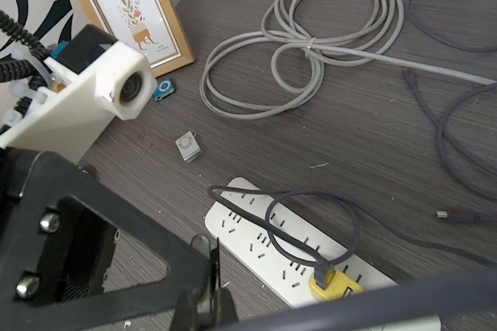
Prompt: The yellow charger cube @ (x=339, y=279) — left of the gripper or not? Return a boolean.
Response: False

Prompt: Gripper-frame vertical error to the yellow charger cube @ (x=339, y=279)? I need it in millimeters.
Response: Down 128 mm.

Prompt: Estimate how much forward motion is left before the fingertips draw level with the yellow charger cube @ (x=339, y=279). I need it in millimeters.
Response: 112 mm.

